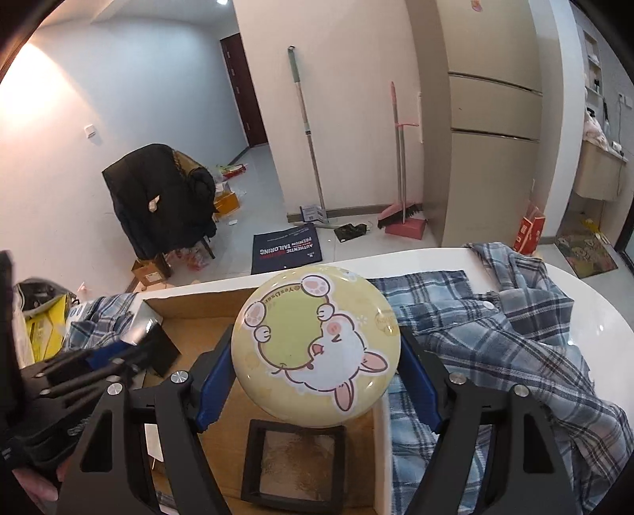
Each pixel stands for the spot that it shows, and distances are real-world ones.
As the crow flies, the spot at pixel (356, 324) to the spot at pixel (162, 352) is 16.2 centimetres.
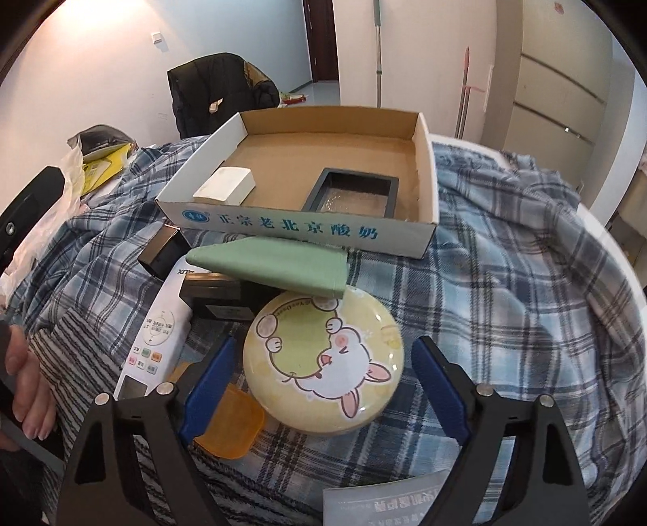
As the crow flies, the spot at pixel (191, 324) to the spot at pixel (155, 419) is 11.8 centimetres.
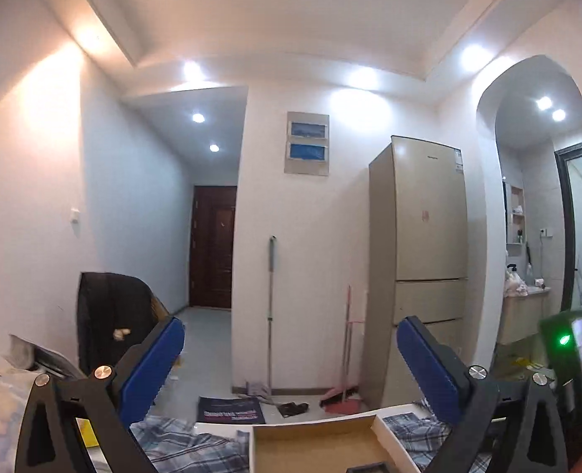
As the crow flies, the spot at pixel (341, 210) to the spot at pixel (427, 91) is 134.1 centimetres.
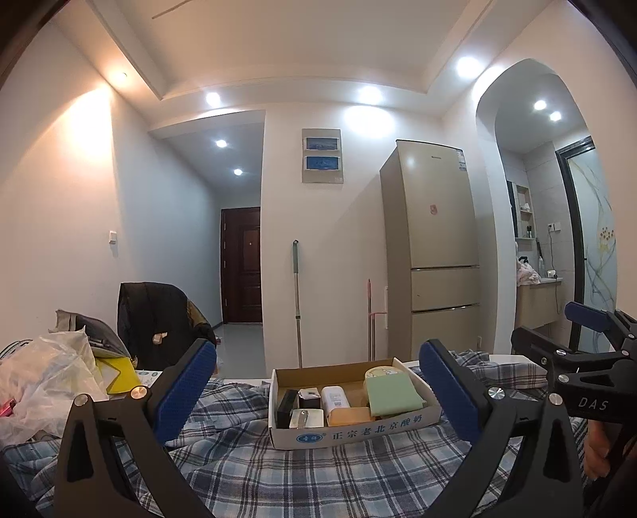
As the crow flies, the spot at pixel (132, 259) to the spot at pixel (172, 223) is 90.8 centimetres.
